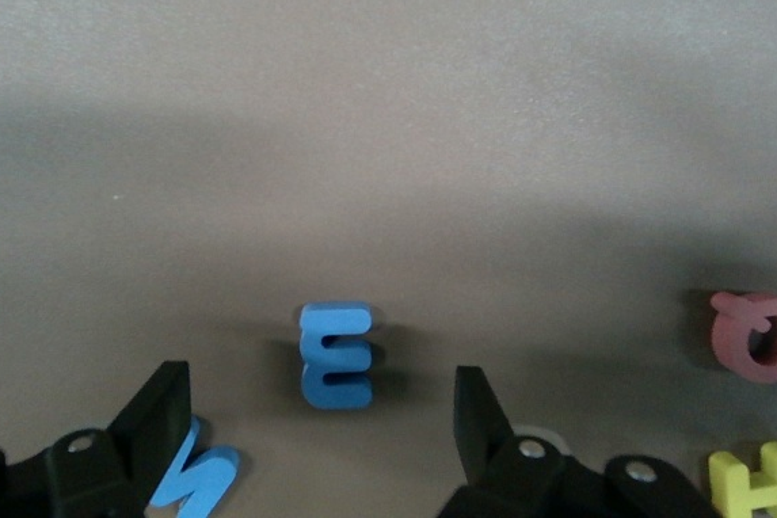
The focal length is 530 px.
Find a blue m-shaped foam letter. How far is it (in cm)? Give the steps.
Location: (338, 383)
Endpoints: (335, 301), (336, 408)
Size in pixels = √((336 − 335)² + (408 − 301)²) = 107 px
Actual size ≈ 3.7 cm
Distance = focal length × actual size / size in pixels = 530 × 3.7 / 107 = 18.3 cm
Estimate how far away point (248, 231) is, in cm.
17.7
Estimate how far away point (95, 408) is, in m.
0.185
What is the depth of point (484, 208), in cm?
17.9
